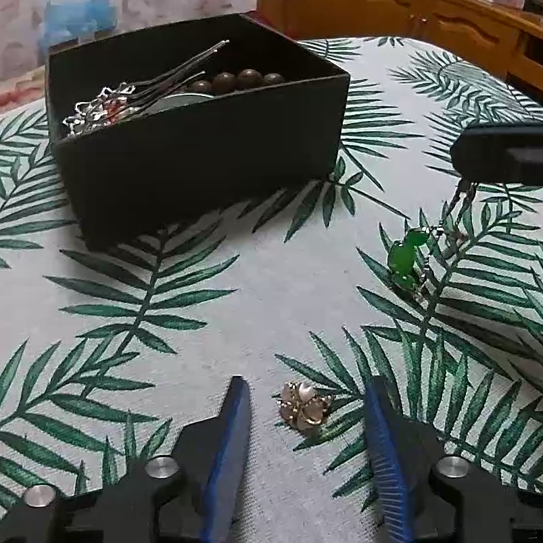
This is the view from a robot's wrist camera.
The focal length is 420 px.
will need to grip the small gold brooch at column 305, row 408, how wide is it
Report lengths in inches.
0.7 in
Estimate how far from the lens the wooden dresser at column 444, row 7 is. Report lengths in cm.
112.7 cm
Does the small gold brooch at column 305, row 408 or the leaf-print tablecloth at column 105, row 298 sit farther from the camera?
the leaf-print tablecloth
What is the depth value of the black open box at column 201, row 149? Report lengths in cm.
15.5 cm
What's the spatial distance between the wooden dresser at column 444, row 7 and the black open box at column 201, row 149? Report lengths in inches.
55.4 in
